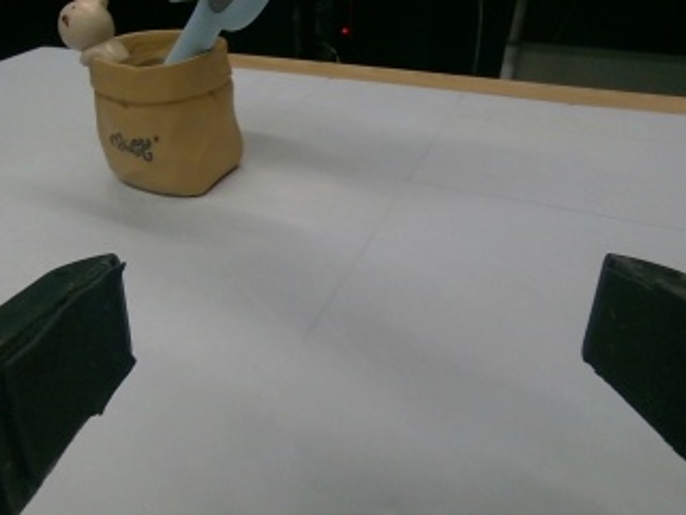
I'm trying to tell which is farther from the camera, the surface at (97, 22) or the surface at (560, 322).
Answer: The surface at (97, 22)
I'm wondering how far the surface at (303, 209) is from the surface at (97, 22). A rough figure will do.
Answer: 14 cm
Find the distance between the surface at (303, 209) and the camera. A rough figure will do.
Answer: 26 cm
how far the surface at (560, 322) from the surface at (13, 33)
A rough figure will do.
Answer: 146 cm
